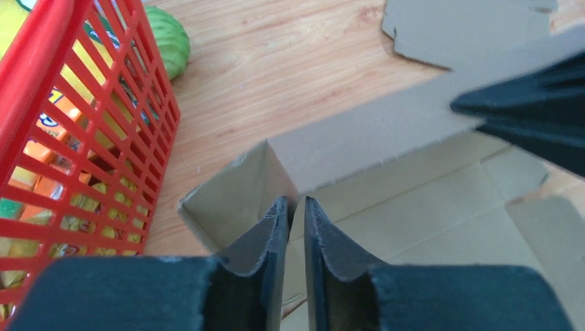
* **forward distance from the jaw tips along the tool axis to the basket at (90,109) (centimeters):** 6.6
* **the basket left/right of gripper:** left
* **the paper box at (413,181) approach depth from the gripper tips (centimeters):** 12.6
